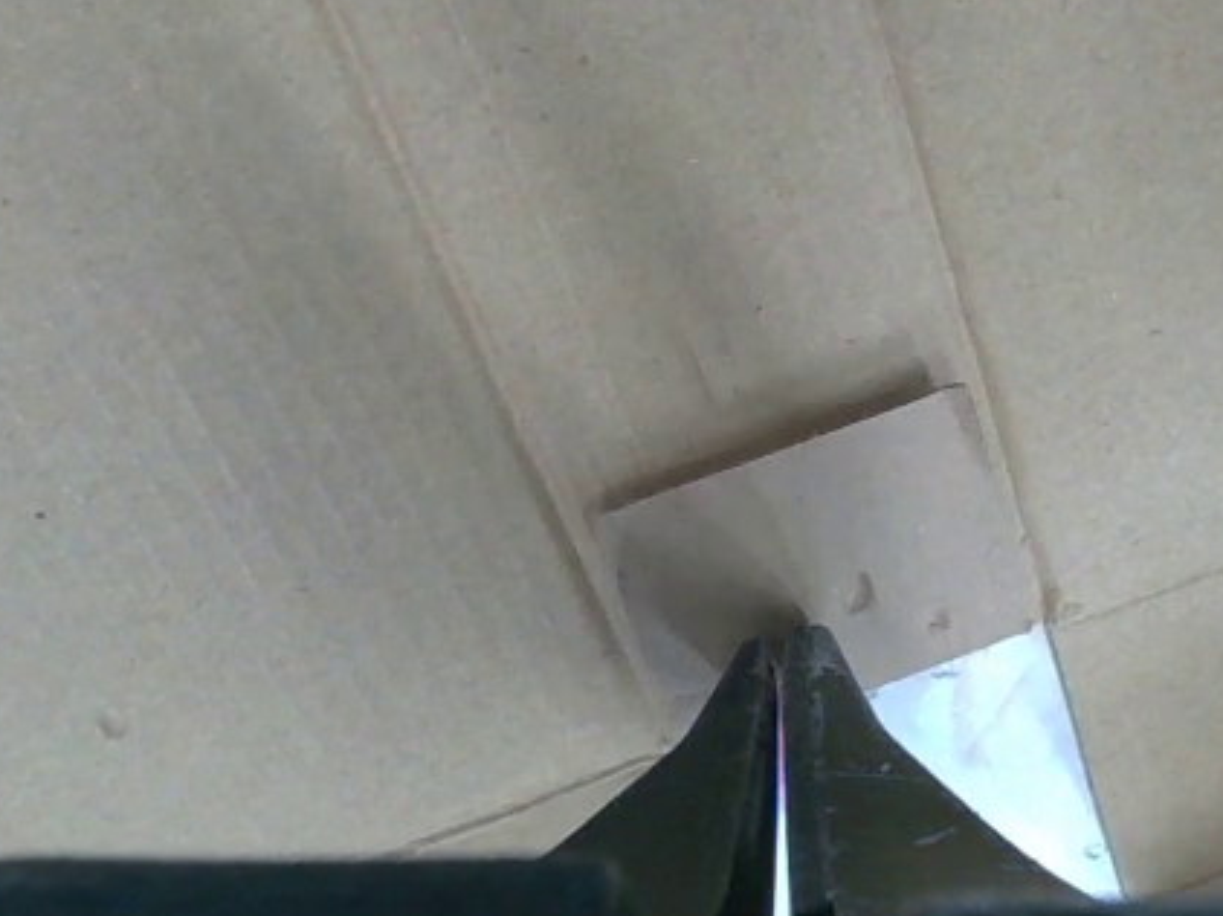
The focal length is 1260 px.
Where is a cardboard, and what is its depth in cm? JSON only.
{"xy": [856, 537], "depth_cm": 14.7}
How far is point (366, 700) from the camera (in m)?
0.14
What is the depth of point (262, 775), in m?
0.15
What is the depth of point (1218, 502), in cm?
15.6
